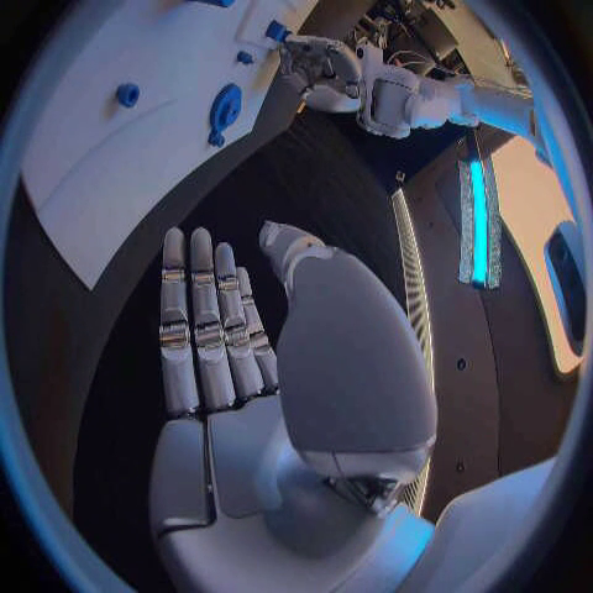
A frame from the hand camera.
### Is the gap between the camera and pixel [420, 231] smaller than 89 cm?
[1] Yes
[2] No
2

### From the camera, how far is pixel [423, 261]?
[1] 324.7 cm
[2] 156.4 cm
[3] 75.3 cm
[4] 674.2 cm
2

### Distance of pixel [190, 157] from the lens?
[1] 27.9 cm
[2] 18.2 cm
2

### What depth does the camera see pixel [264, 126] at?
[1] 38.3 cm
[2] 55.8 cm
1

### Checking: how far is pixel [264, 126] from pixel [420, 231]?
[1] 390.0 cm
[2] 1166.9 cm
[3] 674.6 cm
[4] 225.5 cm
4

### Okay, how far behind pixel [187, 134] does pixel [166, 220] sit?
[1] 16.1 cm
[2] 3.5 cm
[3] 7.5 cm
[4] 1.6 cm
3

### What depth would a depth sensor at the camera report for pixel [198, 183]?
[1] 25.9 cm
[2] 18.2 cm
1

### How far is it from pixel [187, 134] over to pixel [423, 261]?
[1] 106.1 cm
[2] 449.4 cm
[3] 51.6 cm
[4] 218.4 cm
4

